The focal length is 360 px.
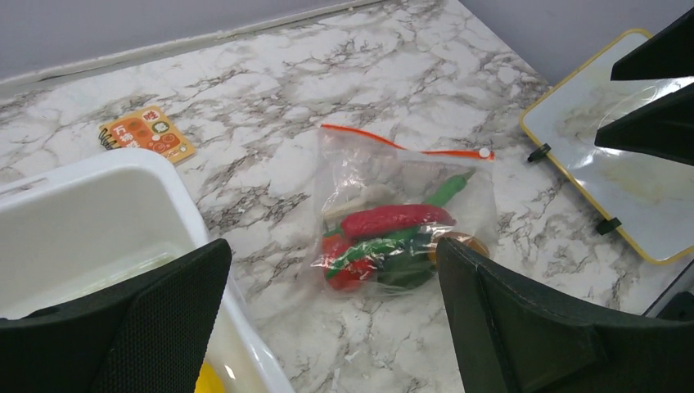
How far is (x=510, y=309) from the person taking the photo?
0.084 metres

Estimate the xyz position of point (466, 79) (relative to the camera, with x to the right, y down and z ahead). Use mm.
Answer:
(218, -228, 664)

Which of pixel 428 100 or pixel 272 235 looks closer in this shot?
pixel 272 235

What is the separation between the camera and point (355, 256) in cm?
38.4

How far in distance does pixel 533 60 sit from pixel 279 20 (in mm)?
539

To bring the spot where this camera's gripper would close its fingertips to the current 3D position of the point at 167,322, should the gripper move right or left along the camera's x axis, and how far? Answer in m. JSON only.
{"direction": "left", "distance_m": 0.043}

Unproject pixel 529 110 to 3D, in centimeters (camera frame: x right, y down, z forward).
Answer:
(29.8, -15.1, 58.7)

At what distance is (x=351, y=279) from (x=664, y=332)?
357 mm

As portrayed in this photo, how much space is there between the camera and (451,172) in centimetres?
53.7

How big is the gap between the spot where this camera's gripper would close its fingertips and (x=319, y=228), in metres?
0.316

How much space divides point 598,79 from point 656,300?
339 mm

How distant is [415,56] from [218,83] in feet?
1.188

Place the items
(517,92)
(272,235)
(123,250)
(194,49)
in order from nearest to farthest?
1. (123,250)
2. (272,235)
3. (194,49)
4. (517,92)

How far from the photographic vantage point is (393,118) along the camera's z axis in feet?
1.910

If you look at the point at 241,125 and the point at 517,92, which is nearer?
the point at 241,125

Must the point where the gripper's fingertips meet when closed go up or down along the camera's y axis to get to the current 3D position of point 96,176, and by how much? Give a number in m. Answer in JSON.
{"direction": "up", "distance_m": 0.039}

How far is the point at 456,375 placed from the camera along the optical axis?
40.4 cm

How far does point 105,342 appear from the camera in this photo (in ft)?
0.236

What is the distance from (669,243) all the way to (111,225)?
694 millimetres

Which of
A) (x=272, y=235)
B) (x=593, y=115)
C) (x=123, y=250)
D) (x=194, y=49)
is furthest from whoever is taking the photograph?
(x=194, y=49)

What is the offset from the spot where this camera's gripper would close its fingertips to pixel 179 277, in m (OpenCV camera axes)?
(-0.043, 0.004, -0.046)

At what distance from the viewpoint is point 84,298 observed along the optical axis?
3.30 inches

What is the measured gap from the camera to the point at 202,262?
11.9 centimetres

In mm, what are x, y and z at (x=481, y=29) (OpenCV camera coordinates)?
(283, -370, 756)

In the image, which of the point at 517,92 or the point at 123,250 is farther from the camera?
the point at 517,92

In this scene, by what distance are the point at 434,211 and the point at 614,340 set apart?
0.376 m

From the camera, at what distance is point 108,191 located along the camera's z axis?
30.8cm
